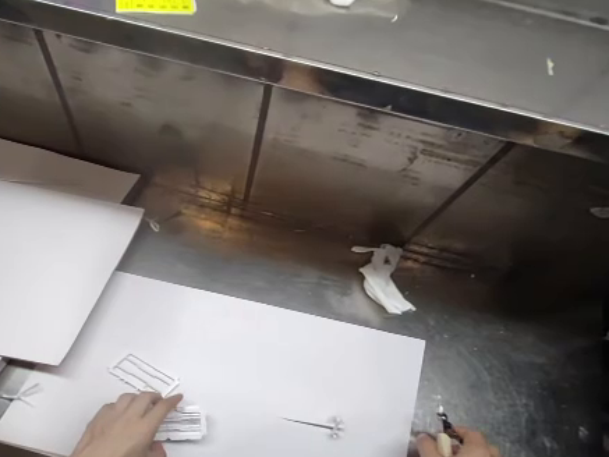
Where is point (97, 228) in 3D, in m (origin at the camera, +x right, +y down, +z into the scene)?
(-0.280, -0.002, 0.580)

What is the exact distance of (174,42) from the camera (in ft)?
1.09

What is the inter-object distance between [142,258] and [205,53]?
38.8 centimetres

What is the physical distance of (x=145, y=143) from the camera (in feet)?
2.08

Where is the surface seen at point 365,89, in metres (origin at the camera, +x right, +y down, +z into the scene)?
(0.035, -0.115, 0.335)

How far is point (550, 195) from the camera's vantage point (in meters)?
0.59

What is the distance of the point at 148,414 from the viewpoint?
39.9 cm

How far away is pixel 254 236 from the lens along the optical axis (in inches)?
27.07

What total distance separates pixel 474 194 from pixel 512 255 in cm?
18.1

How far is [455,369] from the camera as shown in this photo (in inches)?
24.17

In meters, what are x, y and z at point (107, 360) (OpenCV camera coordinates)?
(-0.249, 0.218, 0.500)

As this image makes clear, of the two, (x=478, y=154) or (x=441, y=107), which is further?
(x=478, y=154)

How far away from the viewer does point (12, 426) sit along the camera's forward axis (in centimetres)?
42.1

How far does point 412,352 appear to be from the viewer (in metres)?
0.61

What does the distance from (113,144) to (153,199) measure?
0.12 metres

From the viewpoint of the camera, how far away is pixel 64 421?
1.425 feet

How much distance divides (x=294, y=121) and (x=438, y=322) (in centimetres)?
41.4

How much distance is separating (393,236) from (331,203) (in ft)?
0.41

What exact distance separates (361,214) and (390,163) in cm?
12.8
